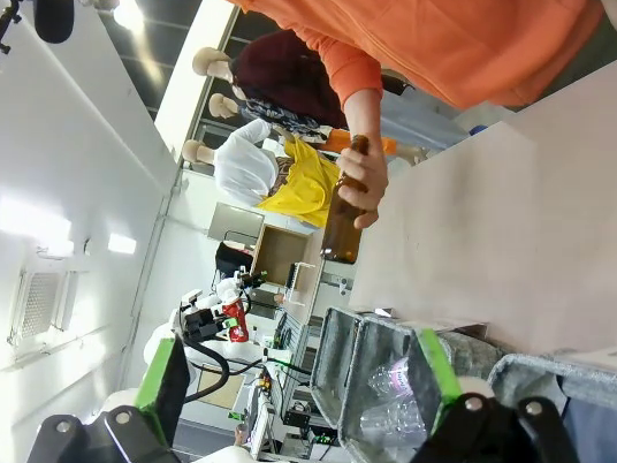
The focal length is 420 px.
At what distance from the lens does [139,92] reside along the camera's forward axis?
404.9cm

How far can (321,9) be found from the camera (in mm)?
546

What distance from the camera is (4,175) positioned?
6.107 ft

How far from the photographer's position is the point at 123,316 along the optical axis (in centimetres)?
454.5

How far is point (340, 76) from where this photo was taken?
2.139 feet

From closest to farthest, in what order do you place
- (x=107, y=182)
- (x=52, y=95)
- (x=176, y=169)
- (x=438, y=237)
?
(x=438, y=237), (x=52, y=95), (x=107, y=182), (x=176, y=169)

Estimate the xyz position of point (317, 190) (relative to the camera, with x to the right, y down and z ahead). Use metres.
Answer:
(0.055, -0.255, 2.587)

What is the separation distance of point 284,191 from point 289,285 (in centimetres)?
58.5

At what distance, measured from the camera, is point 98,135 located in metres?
2.996

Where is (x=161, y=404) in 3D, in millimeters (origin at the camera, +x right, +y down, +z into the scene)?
(-43, 51, 109)

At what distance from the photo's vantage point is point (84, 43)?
2.364 m

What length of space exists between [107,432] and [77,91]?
9.916 feet

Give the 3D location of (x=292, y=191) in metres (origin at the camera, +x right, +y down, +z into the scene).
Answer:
(-0.095, -0.244, 2.549)

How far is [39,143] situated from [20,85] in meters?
0.449

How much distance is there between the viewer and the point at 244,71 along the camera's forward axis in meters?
1.898

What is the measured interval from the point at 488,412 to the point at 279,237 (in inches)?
103.66

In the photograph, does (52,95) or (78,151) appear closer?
(52,95)

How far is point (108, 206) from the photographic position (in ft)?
11.742

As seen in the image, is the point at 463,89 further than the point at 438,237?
No

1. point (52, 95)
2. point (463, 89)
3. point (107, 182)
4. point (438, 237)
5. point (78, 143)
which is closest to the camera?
point (463, 89)

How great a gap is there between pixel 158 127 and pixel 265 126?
252.8cm

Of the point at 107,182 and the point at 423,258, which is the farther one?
the point at 107,182

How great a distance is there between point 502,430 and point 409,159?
3.314 meters
